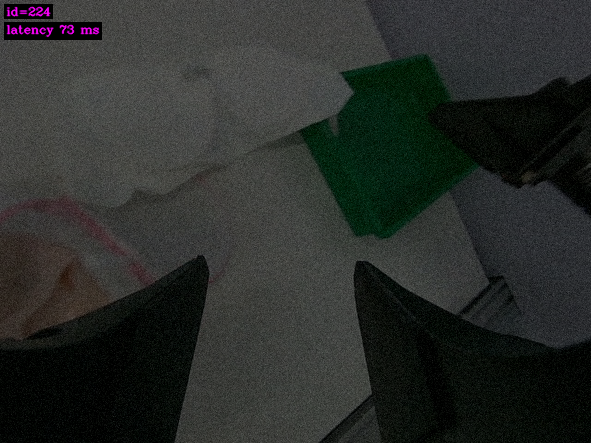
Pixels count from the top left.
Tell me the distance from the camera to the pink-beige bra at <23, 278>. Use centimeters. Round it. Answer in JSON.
{"value_cm": 26}

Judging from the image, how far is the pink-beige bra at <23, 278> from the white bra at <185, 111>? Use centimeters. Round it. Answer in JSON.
{"value_cm": 26}

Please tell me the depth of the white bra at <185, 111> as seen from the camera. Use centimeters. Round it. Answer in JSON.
{"value_cm": 44}

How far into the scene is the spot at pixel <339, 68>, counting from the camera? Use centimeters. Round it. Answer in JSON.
{"value_cm": 64}

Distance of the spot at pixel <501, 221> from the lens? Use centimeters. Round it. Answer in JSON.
{"value_cm": 73}

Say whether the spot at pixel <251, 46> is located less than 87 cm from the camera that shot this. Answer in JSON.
{"value": true}

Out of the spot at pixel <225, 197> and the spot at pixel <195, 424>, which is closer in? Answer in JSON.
{"value": "spot at pixel <195, 424>"}

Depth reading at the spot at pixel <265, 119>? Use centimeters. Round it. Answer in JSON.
{"value_cm": 47}

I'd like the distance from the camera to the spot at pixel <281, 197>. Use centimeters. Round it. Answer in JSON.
{"value_cm": 50}

